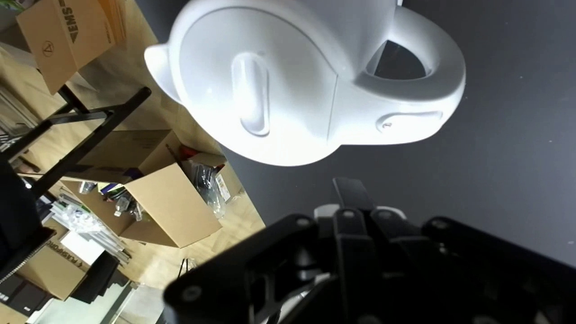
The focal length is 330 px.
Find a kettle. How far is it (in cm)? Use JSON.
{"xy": [264, 63], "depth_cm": 17.6}
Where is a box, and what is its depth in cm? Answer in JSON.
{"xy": [73, 28], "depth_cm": 119.1}
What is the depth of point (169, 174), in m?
1.622
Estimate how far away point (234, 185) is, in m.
1.981
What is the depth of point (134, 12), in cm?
136.9
